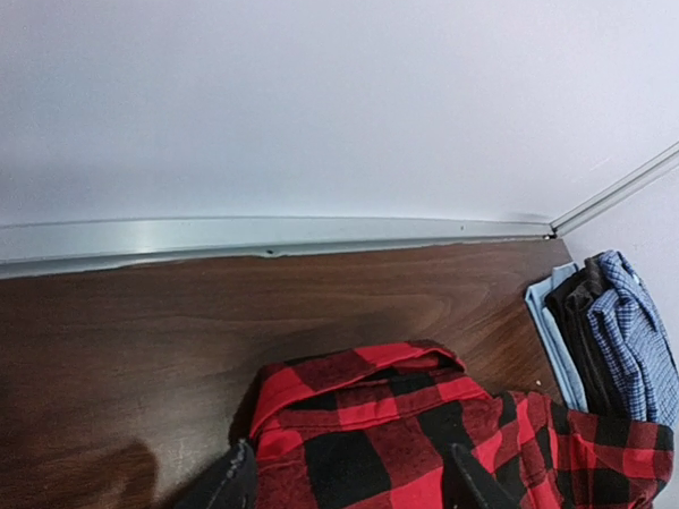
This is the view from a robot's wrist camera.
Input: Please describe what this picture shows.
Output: A red and black checked shirt lies on a dark wooden surface beside a small stack of folded fabric items, with pale panels behind them and the tips of a dark gripper at the lower edge.
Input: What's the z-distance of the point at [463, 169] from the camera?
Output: The point at [463, 169] is at a depth of 299 millimeters.
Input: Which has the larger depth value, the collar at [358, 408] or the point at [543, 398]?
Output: For the collar at [358, 408] versus the point at [543, 398], the deeper object is the point at [543, 398].
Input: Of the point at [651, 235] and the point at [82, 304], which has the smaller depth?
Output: Between the point at [651, 235] and the point at [82, 304], the one that comes first in depth is the point at [82, 304].
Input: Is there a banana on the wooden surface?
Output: No, there is no banana on the wooden surface.
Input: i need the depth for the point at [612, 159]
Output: The image puts the point at [612, 159] at a depth of 420 millimeters.
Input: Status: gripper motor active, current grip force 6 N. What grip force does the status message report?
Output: The reported grip force is 6 N.
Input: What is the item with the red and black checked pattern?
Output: A plaid shirt
